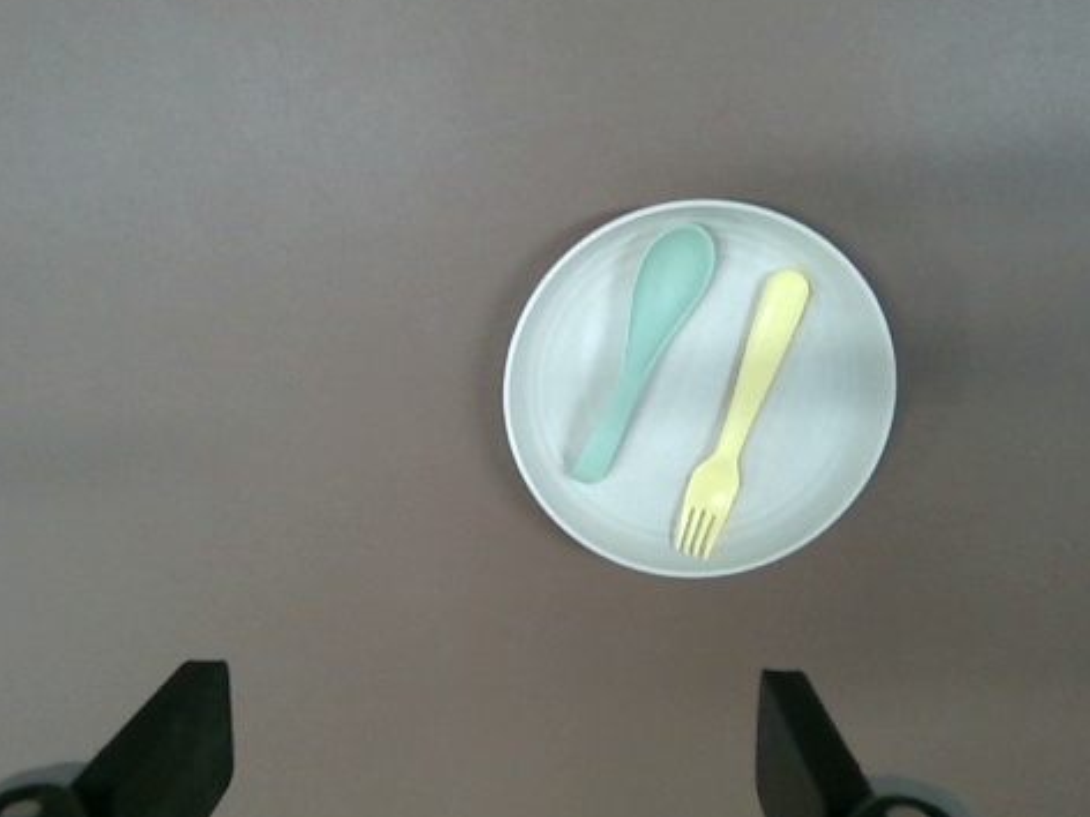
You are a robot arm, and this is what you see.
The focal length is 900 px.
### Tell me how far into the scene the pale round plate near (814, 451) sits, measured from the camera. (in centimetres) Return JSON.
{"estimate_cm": 48.1}

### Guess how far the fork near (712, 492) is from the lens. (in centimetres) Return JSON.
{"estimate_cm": 48.5}

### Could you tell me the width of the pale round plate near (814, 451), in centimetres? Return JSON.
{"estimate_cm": 19.9}

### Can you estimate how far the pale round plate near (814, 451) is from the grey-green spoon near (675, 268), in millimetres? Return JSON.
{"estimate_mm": 127}

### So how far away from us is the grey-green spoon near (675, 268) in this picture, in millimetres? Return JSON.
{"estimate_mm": 448}

